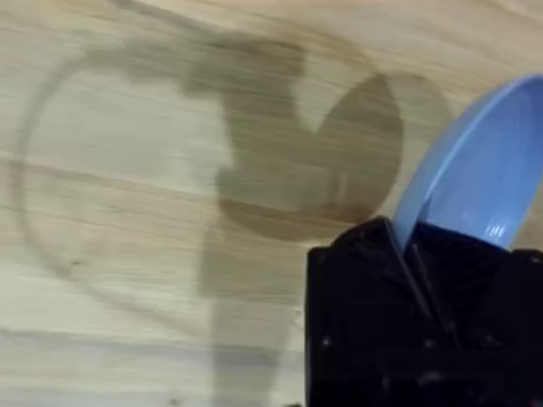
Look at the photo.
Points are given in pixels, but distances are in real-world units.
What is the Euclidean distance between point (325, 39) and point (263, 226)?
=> Roughly 17.5 cm in a straight line.
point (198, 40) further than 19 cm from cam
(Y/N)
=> Y
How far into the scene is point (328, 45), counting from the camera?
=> It's 35.9 cm away.
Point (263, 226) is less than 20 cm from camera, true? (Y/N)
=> N
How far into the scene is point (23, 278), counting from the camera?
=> Somewhere near 35.3 cm.
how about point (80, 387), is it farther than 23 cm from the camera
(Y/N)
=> Y
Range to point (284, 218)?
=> That's 38.2 cm.
